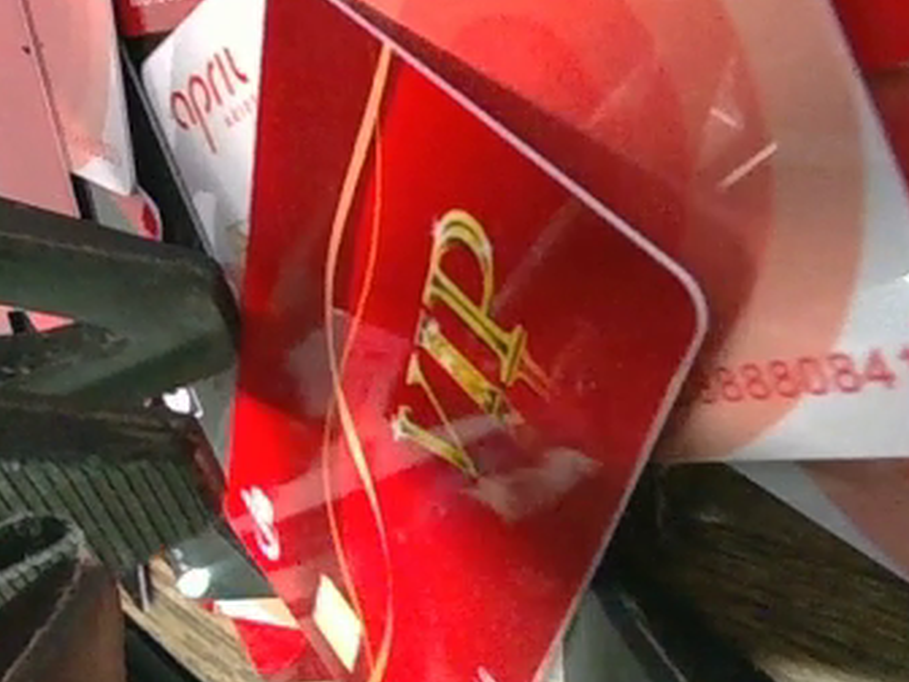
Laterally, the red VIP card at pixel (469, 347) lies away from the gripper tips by 11 millimetres right.
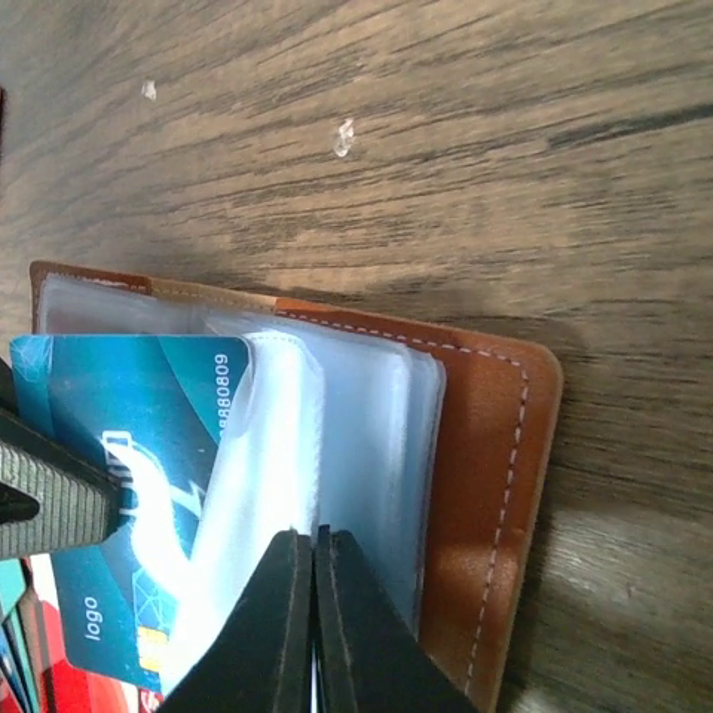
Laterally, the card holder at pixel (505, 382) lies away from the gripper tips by 27 millimetres right.
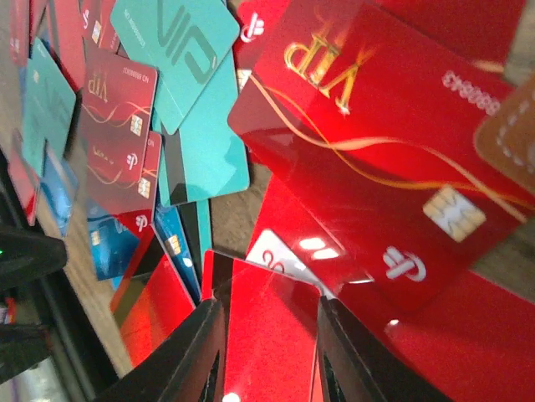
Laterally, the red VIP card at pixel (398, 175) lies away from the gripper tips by 32 millimetres right.
